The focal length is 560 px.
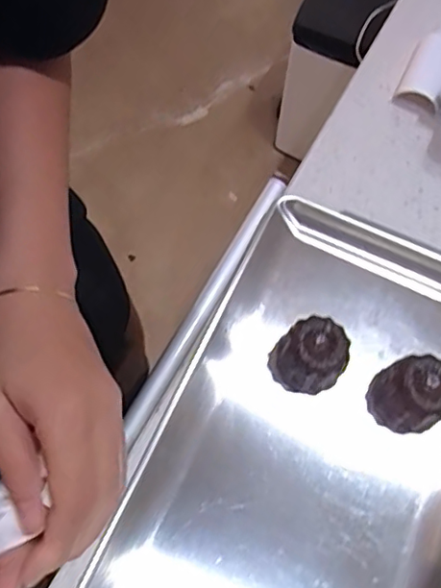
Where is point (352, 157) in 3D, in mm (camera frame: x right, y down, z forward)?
(111, -116, 466)

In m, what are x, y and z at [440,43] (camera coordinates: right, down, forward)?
(0.197, -0.224, 0.486)

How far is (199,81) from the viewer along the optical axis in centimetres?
141.7

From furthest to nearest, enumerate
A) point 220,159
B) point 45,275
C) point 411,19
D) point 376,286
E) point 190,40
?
point 190,40
point 220,159
point 411,19
point 376,286
point 45,275

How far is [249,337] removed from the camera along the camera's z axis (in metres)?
0.436

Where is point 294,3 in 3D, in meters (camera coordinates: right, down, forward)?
(0.206, -0.806, 1.495)

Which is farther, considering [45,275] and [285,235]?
[285,235]

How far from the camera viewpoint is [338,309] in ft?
1.379

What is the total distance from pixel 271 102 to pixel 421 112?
94.3 centimetres

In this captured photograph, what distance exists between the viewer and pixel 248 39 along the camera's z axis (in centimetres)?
152.3

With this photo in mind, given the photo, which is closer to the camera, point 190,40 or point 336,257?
point 336,257

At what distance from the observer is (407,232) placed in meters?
0.430

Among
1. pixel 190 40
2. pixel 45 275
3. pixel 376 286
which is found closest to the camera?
pixel 45 275

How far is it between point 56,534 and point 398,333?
0.268m

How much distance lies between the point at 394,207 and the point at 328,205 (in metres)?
0.056

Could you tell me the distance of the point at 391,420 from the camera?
1.229 ft

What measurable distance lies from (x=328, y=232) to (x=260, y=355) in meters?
0.105

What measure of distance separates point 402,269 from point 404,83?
0.176 metres

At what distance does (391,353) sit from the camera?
41.0 cm

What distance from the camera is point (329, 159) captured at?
46.2 cm

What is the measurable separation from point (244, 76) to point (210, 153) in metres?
0.227

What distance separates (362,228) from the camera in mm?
428

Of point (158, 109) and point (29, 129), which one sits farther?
point (158, 109)
